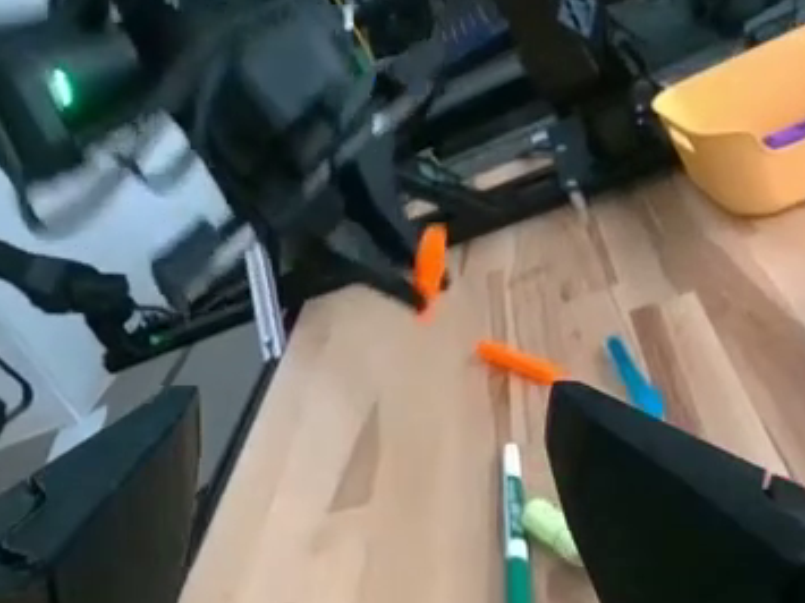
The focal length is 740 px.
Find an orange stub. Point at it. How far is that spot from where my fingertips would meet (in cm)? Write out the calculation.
Where the fingertips would meet: pixel (385, 411), depth: about 10.9 cm
Orange stub: pixel (429, 257), depth: about 34.6 cm
Forward = object depth - fingertip depth = 34.6 - 10.9 = 23.7 cm
Right of the fingertips: about 4.4 cm
Down from the fingertips: about -3.2 cm
Total distance = sqrt(forward^2 + right^2 + down^2) = sqrt(23.7^2 + 4.4^2 + (-3.2)^2) = 24.3 cm
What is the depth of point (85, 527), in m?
0.07
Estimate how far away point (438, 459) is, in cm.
48.1
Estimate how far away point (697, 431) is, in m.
0.39
